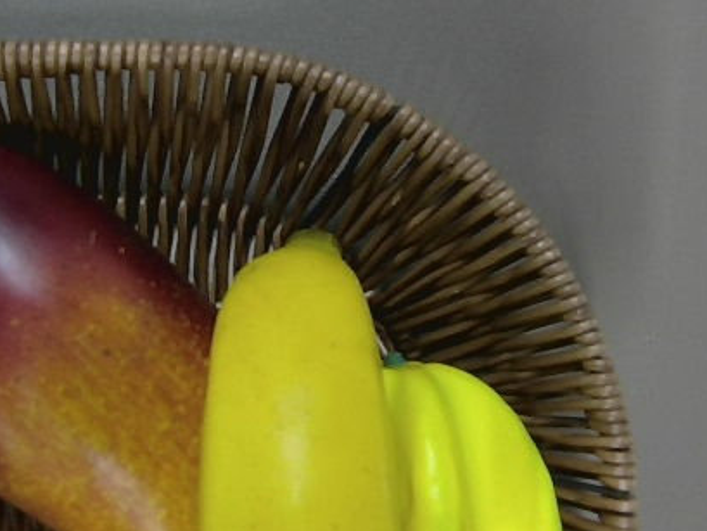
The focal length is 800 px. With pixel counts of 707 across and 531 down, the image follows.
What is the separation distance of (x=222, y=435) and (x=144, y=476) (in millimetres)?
32

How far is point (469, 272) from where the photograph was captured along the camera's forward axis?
211mm

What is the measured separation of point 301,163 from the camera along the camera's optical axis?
0.207 m

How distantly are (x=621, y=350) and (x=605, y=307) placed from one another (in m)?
0.014

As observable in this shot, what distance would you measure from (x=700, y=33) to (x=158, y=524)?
0.680 feet

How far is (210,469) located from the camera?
142 millimetres

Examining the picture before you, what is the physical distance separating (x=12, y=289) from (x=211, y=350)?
42 millimetres

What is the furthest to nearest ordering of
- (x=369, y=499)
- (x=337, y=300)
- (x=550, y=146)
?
(x=550, y=146)
(x=337, y=300)
(x=369, y=499)

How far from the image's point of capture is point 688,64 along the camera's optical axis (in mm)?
246

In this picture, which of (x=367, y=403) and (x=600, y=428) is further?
(x=600, y=428)

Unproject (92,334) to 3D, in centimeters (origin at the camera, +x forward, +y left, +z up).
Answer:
(16.3, 5.4, -1.4)

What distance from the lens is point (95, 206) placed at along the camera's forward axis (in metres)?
0.181

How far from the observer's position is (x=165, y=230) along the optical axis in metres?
0.217

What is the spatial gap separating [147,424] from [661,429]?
16.2 cm

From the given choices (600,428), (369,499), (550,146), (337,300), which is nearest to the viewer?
(369,499)

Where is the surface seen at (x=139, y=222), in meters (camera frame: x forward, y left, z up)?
(0.216, 0.059, 0.012)

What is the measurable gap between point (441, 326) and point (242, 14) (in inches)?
4.14

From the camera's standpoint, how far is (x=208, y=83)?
18.3cm

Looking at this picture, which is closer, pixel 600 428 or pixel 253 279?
pixel 253 279

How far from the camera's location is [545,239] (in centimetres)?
20.0

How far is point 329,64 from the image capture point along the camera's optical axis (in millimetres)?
230

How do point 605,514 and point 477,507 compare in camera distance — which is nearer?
point 477,507

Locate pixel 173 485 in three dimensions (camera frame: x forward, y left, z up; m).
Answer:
(0.164, 0.037, -0.045)
